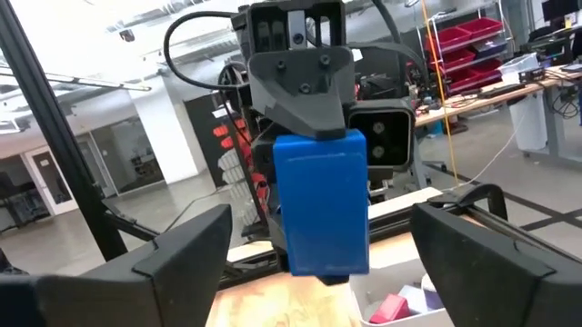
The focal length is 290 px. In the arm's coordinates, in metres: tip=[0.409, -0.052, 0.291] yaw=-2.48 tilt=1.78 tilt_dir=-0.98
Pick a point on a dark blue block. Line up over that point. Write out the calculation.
Dark blue block: pixel (320, 167)
Where the gripper would land: (320, 214)
Gap right in the image ≈ 0.005 m
Gap up in the image ≈ 0.005 m
Image right, in the arm's axes = (cos(yaw), sin(yaw)) = (cos(-2.48), sin(-2.48)) = (-0.789, -0.614)
Image up, in the arm's axes = (-sin(yaw), cos(yaw)) = (0.614, -0.789)
Move = gap right × image right + gap up × image up = 0.005 × (-0.789, -0.614) + 0.005 × (0.614, -0.789) = (-0.001, -0.007) m
Target = tip + move = (0.409, -0.052) + (-0.001, -0.007) = (0.408, -0.059) m
Length of the move = √((-0.001)² + (-0.007)²) = 0.007 m
Lined up before the move (within 0.02 m)? 0.007 < 0.02, so yes
